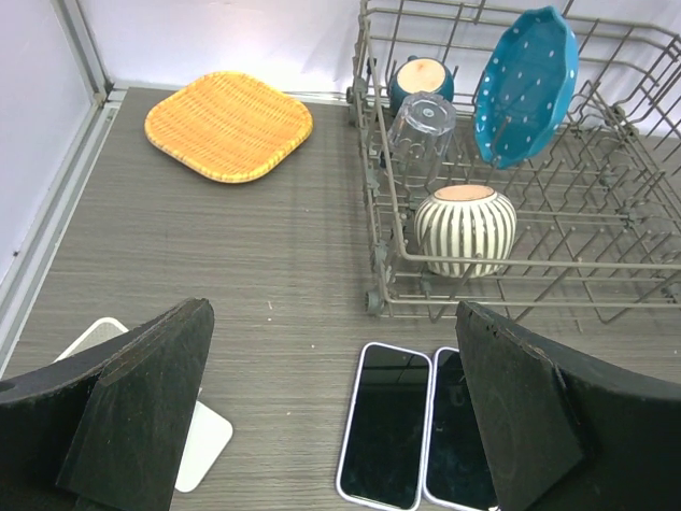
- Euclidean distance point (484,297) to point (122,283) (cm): 41
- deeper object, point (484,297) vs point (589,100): point (589,100)
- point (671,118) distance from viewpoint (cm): 76
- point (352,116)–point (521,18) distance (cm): 26
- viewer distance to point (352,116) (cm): 64
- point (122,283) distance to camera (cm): 46
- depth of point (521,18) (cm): 53
